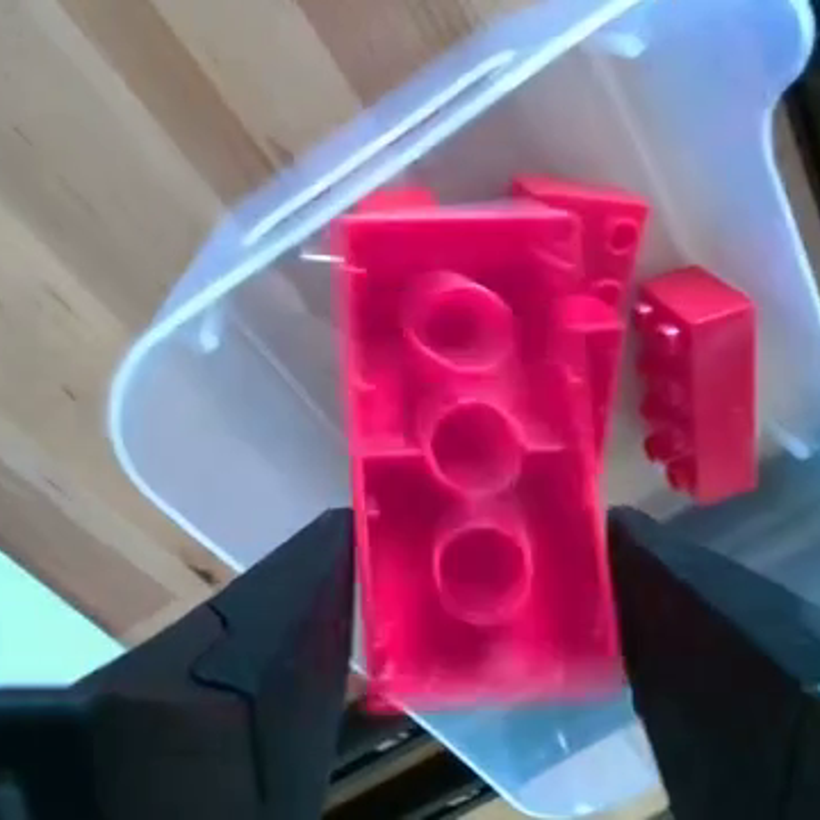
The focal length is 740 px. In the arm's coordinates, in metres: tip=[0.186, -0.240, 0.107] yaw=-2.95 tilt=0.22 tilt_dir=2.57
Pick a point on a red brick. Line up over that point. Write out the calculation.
Red brick: at (472, 536)
Going straight down, the gripper lands at: (491, 539)
Error right in the image: about -0.004 m
Error up in the image: about 0.005 m
Image right, in the arm's axes = (cos(yaw), sin(yaw)) = (cos(-2.95), sin(-2.95)) = (-0.982, -0.190)
Image up, in the arm's axes = (-sin(yaw), cos(yaw)) = (0.190, -0.982)
Move = error right * image right + error up * image up = -0.004 * (-0.982, -0.190) + 0.005 * (0.190, -0.982) = (0.005, -0.004) m
New position = tip + move = (0.186, -0.240) + (0.005, -0.004) = (0.191, -0.244) m
Distance to move = sqrt(0.005^2 + (-0.004)^2) = 0.006 m
Lined up to begin with (within 0.02 m)? 0.006 < 0.02, so yes
